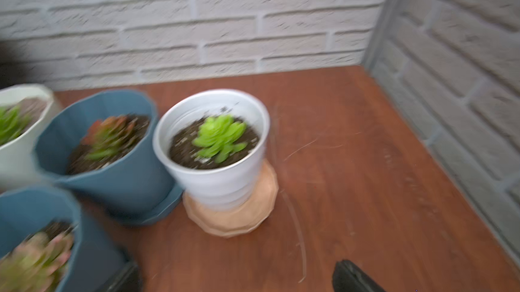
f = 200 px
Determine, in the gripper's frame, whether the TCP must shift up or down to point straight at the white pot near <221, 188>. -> Shift down.
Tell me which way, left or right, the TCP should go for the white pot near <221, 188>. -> Left, I think.
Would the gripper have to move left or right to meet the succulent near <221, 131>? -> Left.
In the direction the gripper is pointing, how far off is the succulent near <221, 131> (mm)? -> About 161 millimeters along the axis.
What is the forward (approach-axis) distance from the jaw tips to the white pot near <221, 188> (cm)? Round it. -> Roughly 12 centimeters ahead of the tips.
